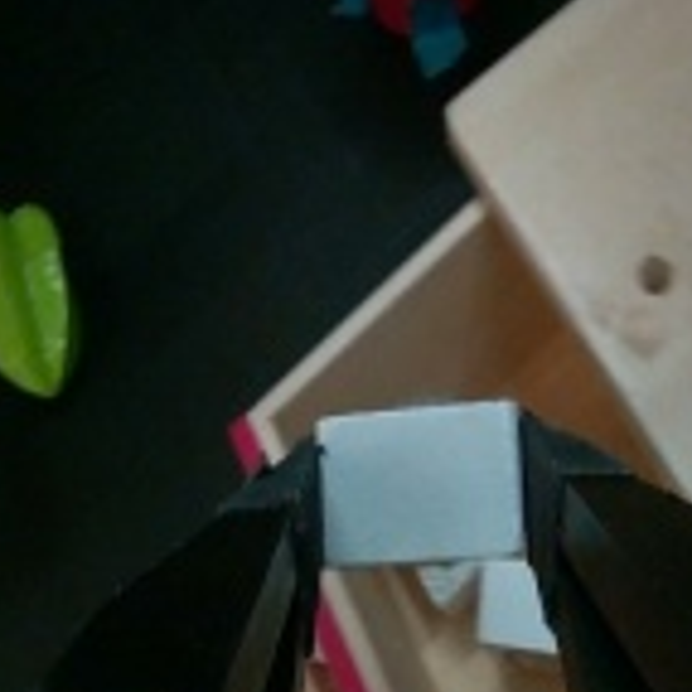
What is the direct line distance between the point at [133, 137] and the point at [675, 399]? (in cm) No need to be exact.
33
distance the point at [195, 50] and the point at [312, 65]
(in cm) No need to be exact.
7
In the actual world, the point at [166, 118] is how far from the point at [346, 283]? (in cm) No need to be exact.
14
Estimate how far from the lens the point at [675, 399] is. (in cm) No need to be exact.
17
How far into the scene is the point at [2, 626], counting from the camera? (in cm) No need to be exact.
33
